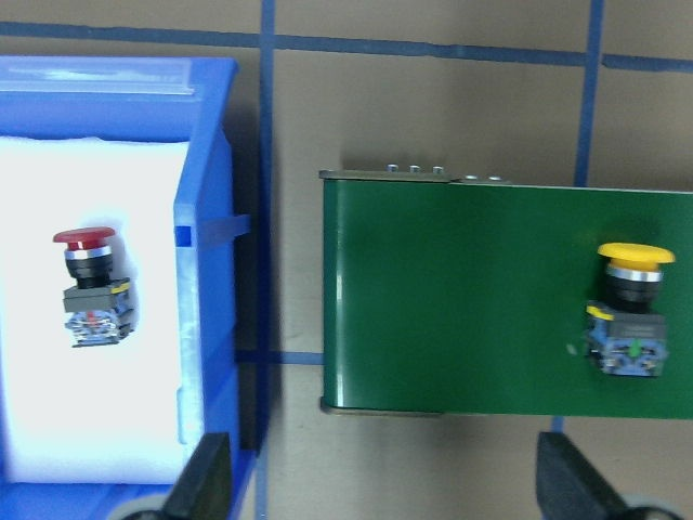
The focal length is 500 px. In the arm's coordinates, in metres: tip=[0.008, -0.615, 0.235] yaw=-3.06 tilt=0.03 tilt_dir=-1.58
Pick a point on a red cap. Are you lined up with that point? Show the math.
Red cap: pixel (85, 237)
Where the gripper would land: (369, 329)
Gap right in the picture ≈ -0.183 m
Gap up in the picture ≈ 0.064 m
Picture right, in the arm's axes = (cos(yaw), sin(yaw)) = (cos(-3.06), sin(-3.06)) = (-0.997, -0.082)
Picture up, in the arm's axes = (-sin(yaw), cos(yaw)) = (0.082, -0.997)
Move = gap right × picture right + gap up × picture up = -0.183 × (-0.997, -0.082) + 0.064 × (0.082, -0.997) = (0.188, -0.049) m
Target = tip + move = (0.008, -0.615) + (0.188, -0.049) = (0.196, -0.664) m
Length of the move = √(0.188² + (-0.049)²) = 0.194 m
Lined up (within 0.02 m)? 0.194 ≥ 0.02, so no
